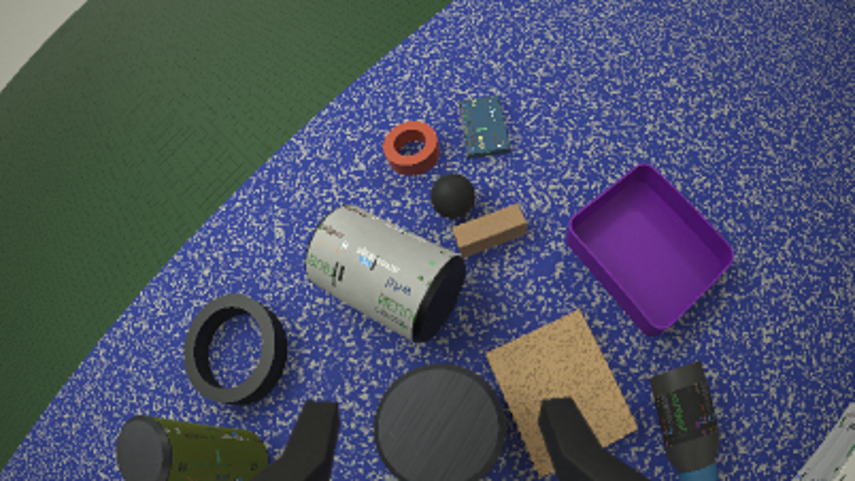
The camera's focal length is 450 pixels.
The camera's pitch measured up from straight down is 27 degrees.
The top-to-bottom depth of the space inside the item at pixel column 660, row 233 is 25 millimeters.
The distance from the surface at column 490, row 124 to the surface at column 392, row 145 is 98 millimeters.
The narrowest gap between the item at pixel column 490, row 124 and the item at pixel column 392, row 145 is 26 millimeters.
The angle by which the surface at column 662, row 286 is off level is 0 degrees.
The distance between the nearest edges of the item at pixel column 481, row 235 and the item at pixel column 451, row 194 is 10 millimeters.
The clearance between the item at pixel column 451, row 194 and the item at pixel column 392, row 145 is 30 millimeters.
